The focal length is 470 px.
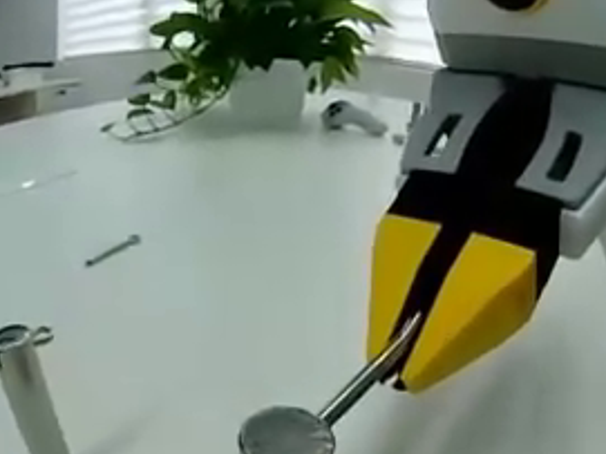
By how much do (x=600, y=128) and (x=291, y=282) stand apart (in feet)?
0.662

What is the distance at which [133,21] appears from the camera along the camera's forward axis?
10.247 feet

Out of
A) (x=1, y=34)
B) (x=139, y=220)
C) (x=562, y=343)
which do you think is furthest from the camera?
(x=1, y=34)

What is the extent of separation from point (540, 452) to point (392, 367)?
0.110 metres

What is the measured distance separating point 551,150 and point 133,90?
3.532m

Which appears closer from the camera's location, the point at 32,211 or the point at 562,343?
the point at 562,343

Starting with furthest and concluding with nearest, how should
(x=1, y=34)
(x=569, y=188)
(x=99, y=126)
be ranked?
(x=1, y=34) > (x=99, y=126) > (x=569, y=188)

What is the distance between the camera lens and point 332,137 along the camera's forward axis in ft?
2.655

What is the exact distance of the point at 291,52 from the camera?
0.762 meters

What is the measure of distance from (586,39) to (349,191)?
1.214ft

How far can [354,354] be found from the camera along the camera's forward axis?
0.740ft

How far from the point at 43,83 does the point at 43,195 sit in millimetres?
2998

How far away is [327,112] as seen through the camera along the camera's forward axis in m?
0.898

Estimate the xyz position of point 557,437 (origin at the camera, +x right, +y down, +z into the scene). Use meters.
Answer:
(0.119, 0.088, 0.178)

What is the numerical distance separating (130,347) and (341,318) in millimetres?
113

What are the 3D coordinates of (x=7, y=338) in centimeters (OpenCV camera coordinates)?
(-8.1, 2.7, 11.0)

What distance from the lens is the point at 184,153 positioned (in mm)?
615

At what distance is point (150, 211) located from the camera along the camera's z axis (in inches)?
15.62

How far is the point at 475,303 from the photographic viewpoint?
0.116 m

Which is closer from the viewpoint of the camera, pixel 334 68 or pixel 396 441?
pixel 396 441

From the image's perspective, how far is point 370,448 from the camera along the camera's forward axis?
0.167 metres

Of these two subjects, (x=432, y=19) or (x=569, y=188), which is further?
(x=432, y=19)

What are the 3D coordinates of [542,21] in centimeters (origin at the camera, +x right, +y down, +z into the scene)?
(8.2, -7.5, 13.9)
